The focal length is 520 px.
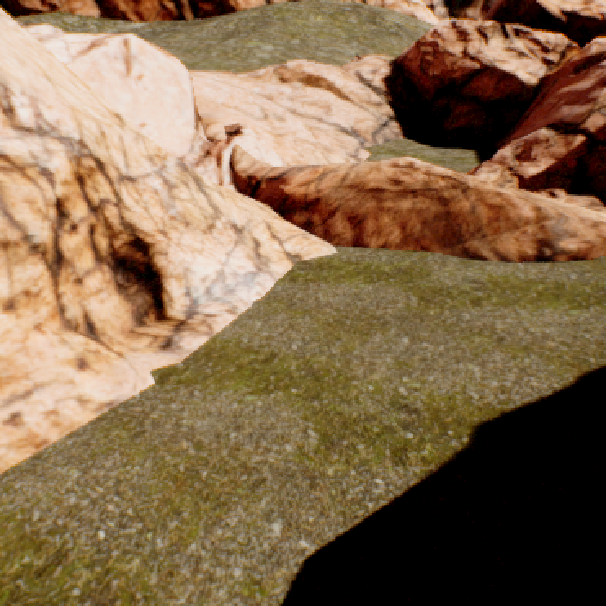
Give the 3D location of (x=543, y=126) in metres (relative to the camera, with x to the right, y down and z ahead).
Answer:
(6.27, -4.60, 12.97)

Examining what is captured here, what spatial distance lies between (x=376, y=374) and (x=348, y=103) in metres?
15.0

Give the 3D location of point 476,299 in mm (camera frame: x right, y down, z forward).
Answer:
(2467, -70, 7440)

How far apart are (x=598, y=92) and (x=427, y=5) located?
1964 inches

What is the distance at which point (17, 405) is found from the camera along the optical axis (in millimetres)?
5650

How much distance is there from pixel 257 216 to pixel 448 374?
4820mm

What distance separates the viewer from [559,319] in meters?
6.70

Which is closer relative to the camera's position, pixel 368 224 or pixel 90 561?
pixel 90 561

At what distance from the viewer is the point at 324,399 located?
5929 millimetres

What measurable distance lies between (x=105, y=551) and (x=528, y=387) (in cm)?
422

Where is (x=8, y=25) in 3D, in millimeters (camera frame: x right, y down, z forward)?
(-4384, -4136, 7385)

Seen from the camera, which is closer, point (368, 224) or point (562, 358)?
point (562, 358)

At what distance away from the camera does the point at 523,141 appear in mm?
12667

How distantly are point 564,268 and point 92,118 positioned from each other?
7.23 metres

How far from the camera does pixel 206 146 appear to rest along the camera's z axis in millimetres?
12272

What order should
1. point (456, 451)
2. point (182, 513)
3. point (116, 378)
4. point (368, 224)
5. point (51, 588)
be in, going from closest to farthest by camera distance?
point (51, 588) < point (182, 513) < point (456, 451) < point (116, 378) < point (368, 224)

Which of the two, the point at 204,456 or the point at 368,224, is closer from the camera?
the point at 204,456

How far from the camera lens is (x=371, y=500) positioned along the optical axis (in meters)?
4.68

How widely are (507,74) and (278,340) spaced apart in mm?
14669

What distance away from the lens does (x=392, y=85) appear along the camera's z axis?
19.8m

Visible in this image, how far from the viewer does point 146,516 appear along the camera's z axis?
15.5 ft

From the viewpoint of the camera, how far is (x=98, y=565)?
4.34 m

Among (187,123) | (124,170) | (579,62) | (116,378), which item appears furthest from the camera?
(579,62)
